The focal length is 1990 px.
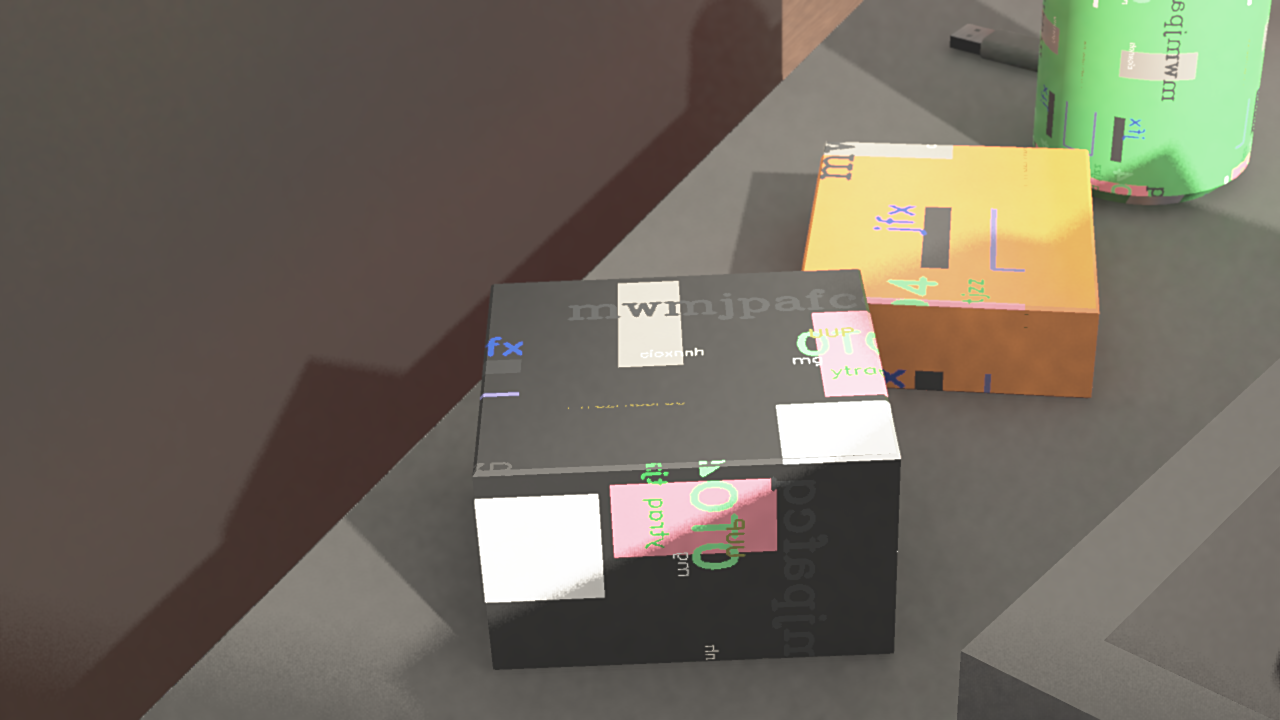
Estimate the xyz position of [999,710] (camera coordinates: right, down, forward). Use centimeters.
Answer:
(4.3, 4.2, 23.7)

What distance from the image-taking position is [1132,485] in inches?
18.20

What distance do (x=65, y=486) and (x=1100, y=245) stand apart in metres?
0.28

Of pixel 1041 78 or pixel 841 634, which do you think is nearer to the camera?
pixel 841 634

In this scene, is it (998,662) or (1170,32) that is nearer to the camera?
(998,662)

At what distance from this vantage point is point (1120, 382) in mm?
498

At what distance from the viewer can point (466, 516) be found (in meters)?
0.46

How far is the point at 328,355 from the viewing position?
591mm

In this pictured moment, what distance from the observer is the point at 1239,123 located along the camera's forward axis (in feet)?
1.85

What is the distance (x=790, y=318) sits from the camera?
0.43 m

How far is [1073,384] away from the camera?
0.49 metres

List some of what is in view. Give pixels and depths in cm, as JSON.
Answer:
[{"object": "plug", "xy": [998, 46], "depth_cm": 65.6}]

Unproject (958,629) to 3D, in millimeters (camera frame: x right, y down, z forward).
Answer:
(67, 57, 422)

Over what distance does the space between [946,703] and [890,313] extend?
117 mm

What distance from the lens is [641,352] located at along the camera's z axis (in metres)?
0.42

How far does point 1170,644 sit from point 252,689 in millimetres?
221

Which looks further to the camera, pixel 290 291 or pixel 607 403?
pixel 290 291

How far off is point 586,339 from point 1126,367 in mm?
154
